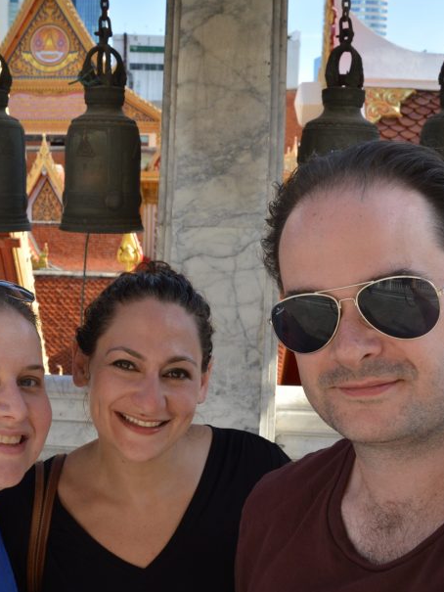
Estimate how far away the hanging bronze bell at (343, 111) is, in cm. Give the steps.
Edge pixels: (338, 45), (338, 150)
Physical size: about 25.7 cm
Size in pixels = 150 - 45 = 105 px
Focal length: about 840 px
Depth = focal length * physical size / size in pixels = 840 * 25.7 / 105 = 205.6 cm
